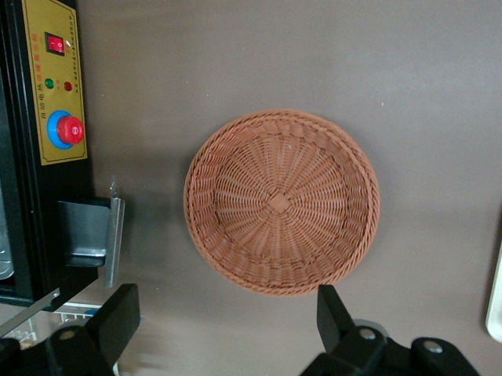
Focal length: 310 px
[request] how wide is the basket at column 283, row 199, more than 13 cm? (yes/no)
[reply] Yes
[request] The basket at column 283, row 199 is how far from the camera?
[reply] 48.9 cm
